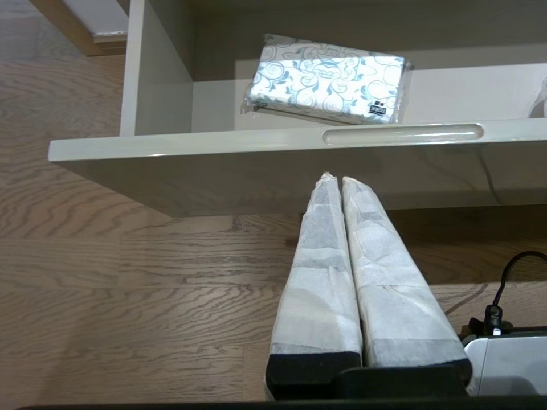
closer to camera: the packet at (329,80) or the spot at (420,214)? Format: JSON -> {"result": "packet at (329,80)"}
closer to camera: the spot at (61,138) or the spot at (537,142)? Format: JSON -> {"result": "spot at (537,142)"}
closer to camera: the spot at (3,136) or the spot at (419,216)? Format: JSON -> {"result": "spot at (419,216)"}
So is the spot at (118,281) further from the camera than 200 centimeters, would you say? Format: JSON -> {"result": false}
